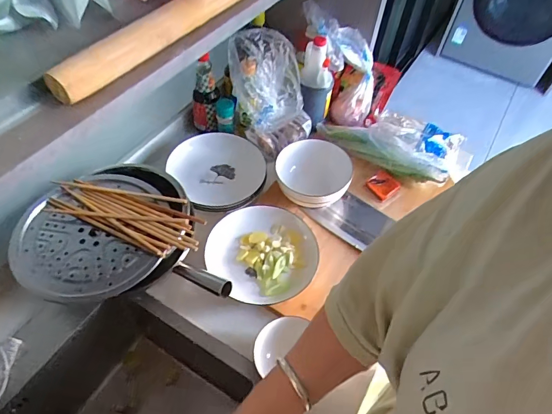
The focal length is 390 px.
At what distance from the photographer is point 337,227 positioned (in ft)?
2.658

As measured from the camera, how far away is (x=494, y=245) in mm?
249

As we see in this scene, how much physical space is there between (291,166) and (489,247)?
58.3cm

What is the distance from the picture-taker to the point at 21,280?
0.583 meters

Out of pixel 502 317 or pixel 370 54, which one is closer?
pixel 502 317

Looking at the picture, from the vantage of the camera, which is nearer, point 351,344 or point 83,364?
point 351,344

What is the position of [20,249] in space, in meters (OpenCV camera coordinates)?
(-0.408, 0.067, 0.620)

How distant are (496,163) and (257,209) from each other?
0.525 meters

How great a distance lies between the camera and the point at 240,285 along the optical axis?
0.684 m

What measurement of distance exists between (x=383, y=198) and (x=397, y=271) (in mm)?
533

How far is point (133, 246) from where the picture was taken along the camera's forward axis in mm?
634

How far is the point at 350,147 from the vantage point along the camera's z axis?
888mm

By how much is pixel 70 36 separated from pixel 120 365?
0.688m

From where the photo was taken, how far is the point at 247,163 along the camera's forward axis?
883 millimetres

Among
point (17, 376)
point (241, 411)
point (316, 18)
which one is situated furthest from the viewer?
point (316, 18)

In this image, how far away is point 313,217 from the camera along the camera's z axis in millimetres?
824

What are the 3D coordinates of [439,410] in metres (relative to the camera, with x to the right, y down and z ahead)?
(0.117, 0.146, 0.279)

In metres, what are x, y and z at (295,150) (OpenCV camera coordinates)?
(0.040, -0.117, 0.806)

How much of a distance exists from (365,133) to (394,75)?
27.1 centimetres

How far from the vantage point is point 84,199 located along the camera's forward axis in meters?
0.681

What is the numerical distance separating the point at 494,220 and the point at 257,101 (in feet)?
2.189

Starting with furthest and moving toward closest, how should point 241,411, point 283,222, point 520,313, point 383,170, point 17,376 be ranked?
1. point 383,170
2. point 283,222
3. point 17,376
4. point 241,411
5. point 520,313

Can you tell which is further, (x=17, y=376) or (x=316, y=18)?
(x=316, y=18)
